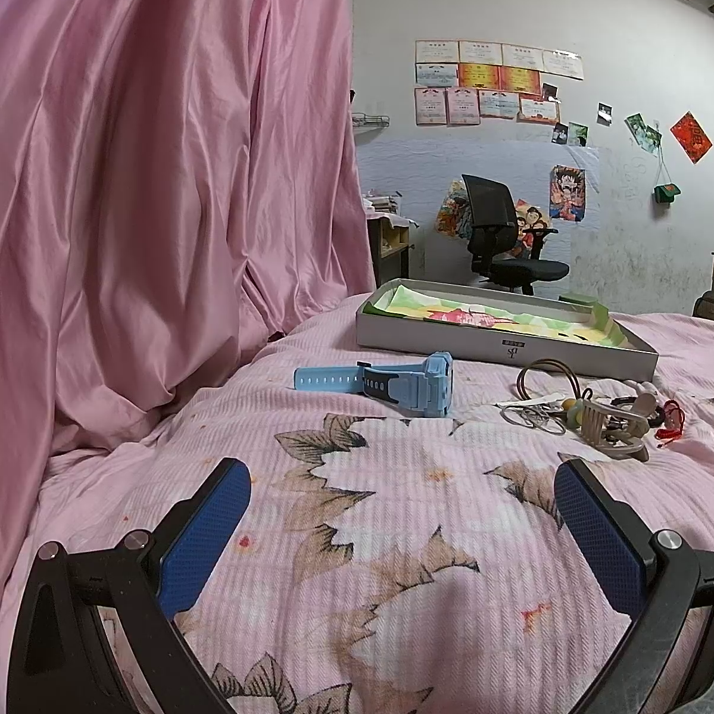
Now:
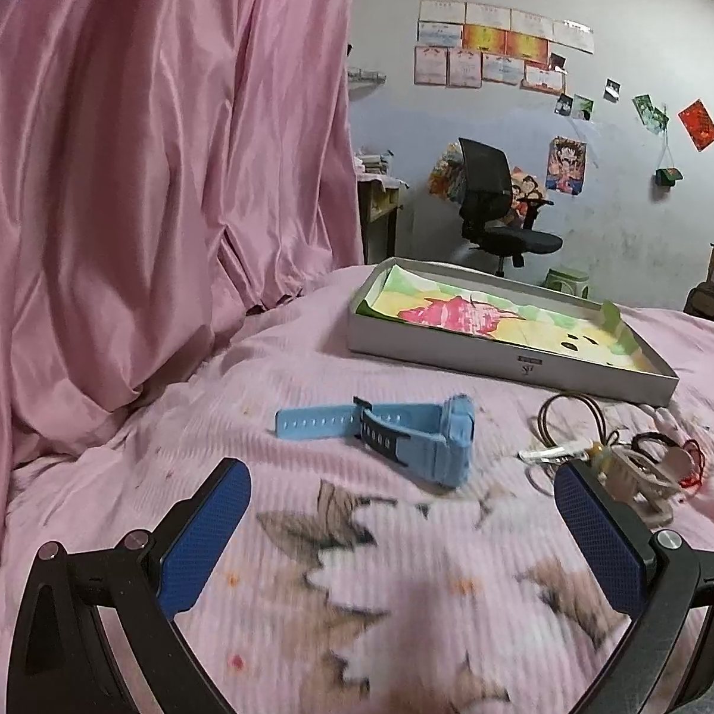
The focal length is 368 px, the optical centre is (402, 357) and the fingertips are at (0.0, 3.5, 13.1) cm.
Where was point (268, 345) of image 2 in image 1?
[289, 345]
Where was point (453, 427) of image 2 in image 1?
[431, 364]
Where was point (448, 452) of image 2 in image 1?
[427, 384]
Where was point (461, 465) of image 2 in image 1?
[439, 395]
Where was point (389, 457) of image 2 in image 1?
[384, 399]
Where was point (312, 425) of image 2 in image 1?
[323, 382]
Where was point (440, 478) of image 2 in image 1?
[423, 408]
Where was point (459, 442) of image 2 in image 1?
[435, 374]
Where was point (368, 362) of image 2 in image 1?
[374, 353]
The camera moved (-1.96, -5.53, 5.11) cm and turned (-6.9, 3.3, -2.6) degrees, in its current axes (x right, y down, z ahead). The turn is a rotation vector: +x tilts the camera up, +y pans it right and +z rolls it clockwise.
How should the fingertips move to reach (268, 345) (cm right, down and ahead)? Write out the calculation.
Same point in image 1: (289, 345)
Lens distortion: small
Corrected for the turn = (289, 345) rotated by (6.9, -3.3, 2.6) degrees = (266, 294)
Shift in y = 294 - 345 = -51 px
Pixels from centre = 294 - 357 = -63 px
Depth = (focal length · move down - pixels from centre · move ahead) / shift = (368 · (-5.53) - (-63) · 5.11) / (-51) = (-2035.04 - (-321.93)) / (-51) = -1713.11 / (-51) = 33.6 cm
Right of the camera ≈ -12.9 cm
Down from the camera ≈ -1.2 cm
From the fingertips = (right, down, depth) - fingertips = (-12.9, -1.2, 33.6) - (0.0, 3.5, 13.1) = (-12.9, -4.7, 20.5) cm
Between the fingers? no
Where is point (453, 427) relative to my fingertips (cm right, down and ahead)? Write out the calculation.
Same point in image 1: (431, 364)
Lens distortion: small
Corrected for the turn = (431, 364) rotated by (6.9, -3.3, 2.6) degrees = (410, 320)
Shift in y = 320 - 427 = -107 px
Pixels from centre = 320 - 357 = -37 px
Depth = (focal length · move down - pixels from centre · move ahead) / shift = (368 · (-5.53) - (-37) · 5.11) / (-107) = (-2035.04 - (-189.07)) / (-107) = -1845.97 / (-107) = 17.3 cm
Right of the camera = (x - centre x) · depth / focal length = (453 - 402) · 17.3 / 368 = 2.4 cm
Down from the camera = (y - centre y) · depth / focal length = (427 - 357) · 17.3 / 368 = 3.3 cm
From the fingertips = (right, down, depth) - fingertips = (2.4, 3.3, 17.3) - (0.0, 3.5, 13.1) = (2.4, -0.2, 4.2) cm
Between the fingers? no
